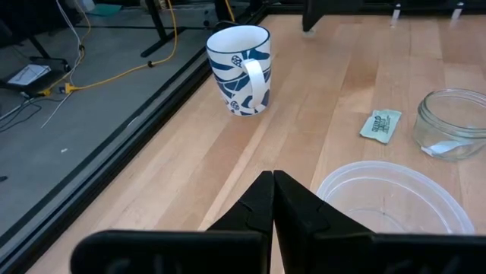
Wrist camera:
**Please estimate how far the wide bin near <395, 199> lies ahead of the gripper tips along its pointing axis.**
9.7 cm

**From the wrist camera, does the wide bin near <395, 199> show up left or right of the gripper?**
right

